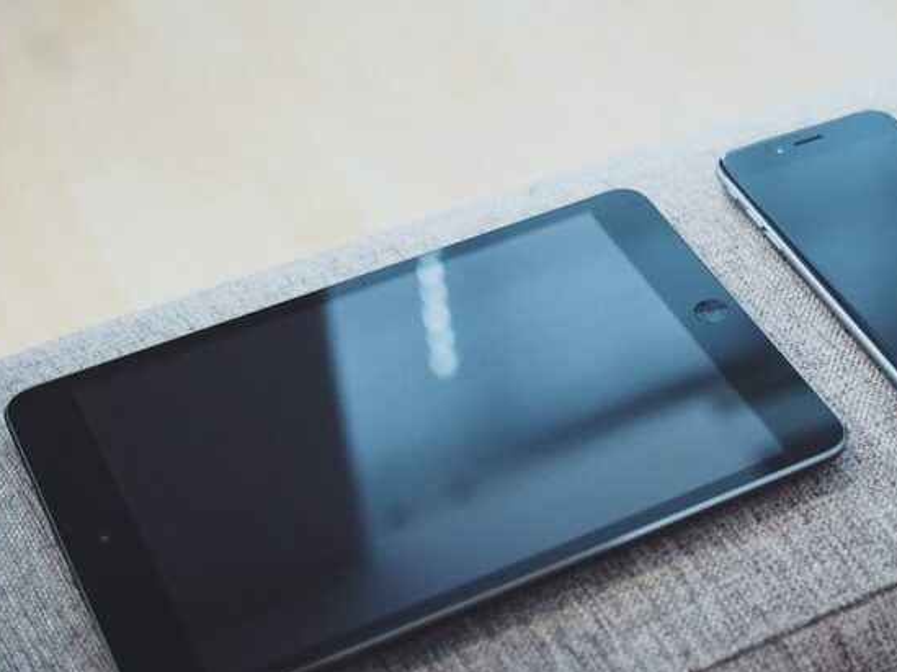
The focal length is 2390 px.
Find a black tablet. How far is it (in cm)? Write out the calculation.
Position in the image: (406, 447)
Endpoints: (66, 551), (758, 336)
Size in the image = √((758 − 66)² + (551 − 336)²) = 725 px
Actual size ≈ 19.2 cm
Distance = focal length × actual size / size in the image = 2390 × 19.2 / 725 = 63.3 cm
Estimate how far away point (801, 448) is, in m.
0.629
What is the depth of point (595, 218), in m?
0.693
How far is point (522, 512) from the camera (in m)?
0.616
